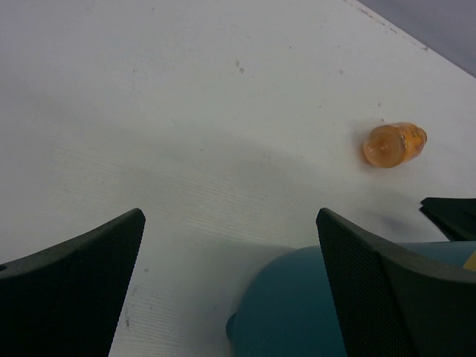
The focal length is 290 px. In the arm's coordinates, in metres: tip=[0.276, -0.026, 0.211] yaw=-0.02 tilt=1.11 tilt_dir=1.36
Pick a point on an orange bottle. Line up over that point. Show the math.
Orange bottle: at (392, 144)
Spot straight below the gripper: (169, 240)
Error right in the picture ≈ 0.293 m
Error up in the picture ≈ 0.134 m
Picture right, in the arm's axes = (cos(yaw), sin(yaw)) = (cos(-0.02), sin(-0.02)) = (1.000, -0.020)
Picture up, in the arm's axes = (-sin(yaw), cos(yaw)) = (0.020, 1.000)
Move = error right * picture right + error up * picture up = 0.293 * (1.000, -0.020) + 0.134 * (0.020, 1.000) = (0.296, 0.128) m
Target = tip + move = (0.276, -0.026) + (0.296, 0.128) = (0.572, 0.102) m
Length of the move = sqrt(0.296^2 + 0.128^2) = 0.322 m
Lined up before the move (within 0.02 m)? 0.322 >= 0.02, so no
